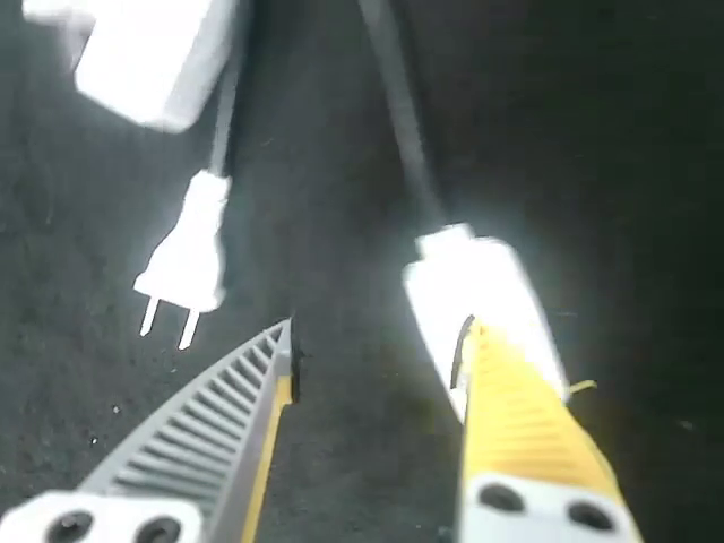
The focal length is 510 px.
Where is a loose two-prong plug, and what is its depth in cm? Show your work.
Position in the image: (187, 255)
Edge pixels: (161, 243), (222, 277)
Apparent span = √((222 - 161)² + (277 - 243)²) = 70 px
Actual span ≈ 2.2 cm
Distance = focal length × actual span / apparent span = 510 × 2.2 / 70 = 16.0 cm
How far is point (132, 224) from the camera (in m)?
0.164
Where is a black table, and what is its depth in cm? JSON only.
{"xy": [634, 136], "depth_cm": 14.9}
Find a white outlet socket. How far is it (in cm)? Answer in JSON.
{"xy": [475, 284], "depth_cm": 15.7}
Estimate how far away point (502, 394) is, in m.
0.099
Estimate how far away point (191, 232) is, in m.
0.160
